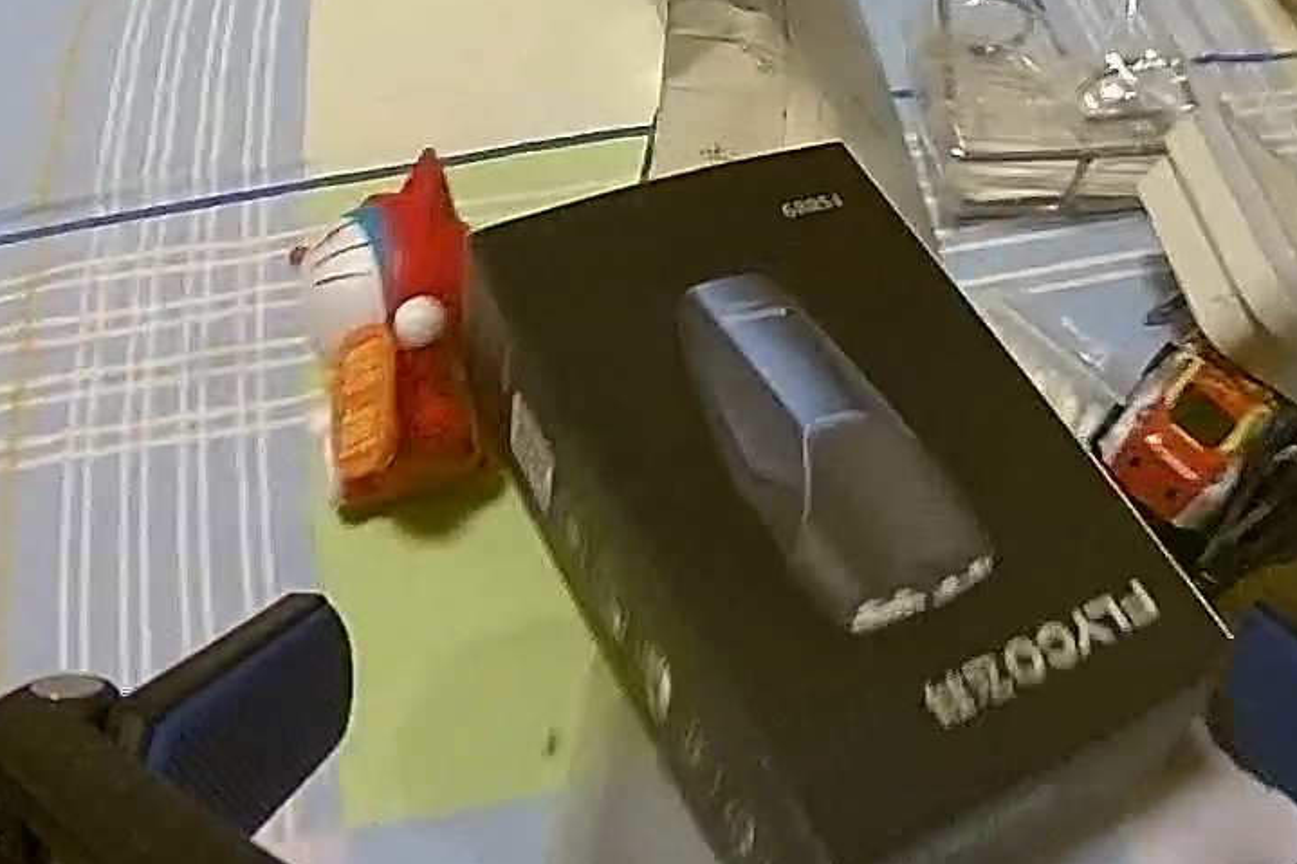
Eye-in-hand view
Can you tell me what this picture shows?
A gripper's view of a table with a patterned cloth, holding a dark product box, a small colourful figure and some other items around them.

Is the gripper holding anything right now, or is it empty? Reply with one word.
Empty

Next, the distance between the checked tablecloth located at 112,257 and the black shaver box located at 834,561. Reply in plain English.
Close to 22.9cm.

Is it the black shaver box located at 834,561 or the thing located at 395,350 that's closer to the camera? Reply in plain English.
the black shaver box

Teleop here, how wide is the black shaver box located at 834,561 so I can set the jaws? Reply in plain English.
It's about 8.5cm across.

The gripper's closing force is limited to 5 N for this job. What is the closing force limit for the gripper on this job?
The closing force limit is 5 N.

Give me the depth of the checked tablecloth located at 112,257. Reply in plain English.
32.4cm from the camera.

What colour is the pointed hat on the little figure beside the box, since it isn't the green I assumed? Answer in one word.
Red

